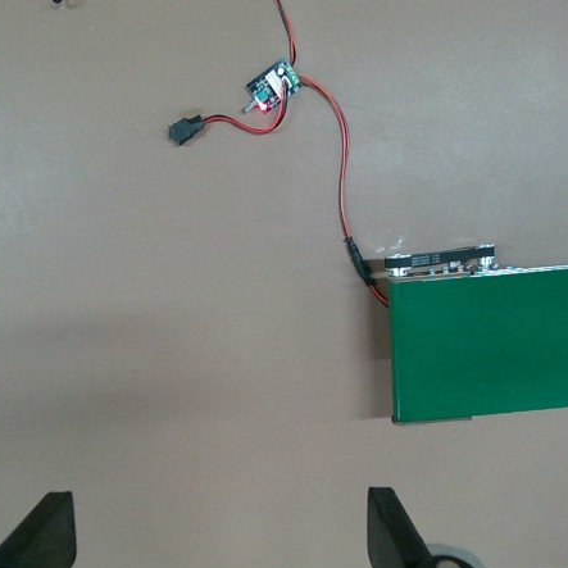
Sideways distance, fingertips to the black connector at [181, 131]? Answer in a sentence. Centering the tool tip on the black connector at [181, 131] calls for a sideways translation of 6.8 centimetres to the left.
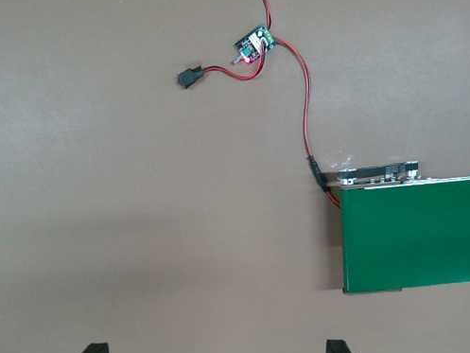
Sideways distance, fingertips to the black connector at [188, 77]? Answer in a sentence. Centering the tool tip on the black connector at [188, 77] calls for a sideways translation of 6.8 centimetres to the left.
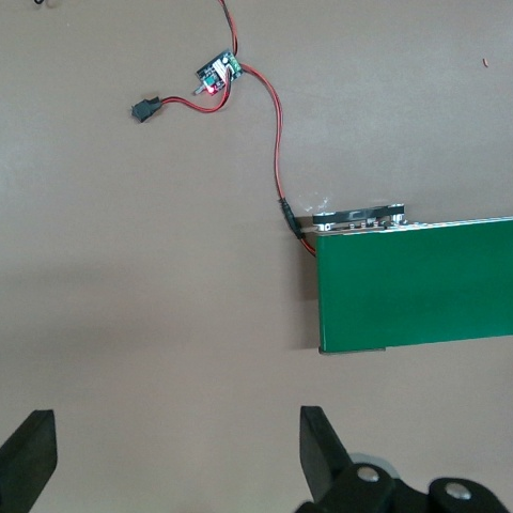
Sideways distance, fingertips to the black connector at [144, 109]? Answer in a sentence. Centering the tool tip on the black connector at [144, 109] calls for a sideways translation of 6.8 centimetres to the left.
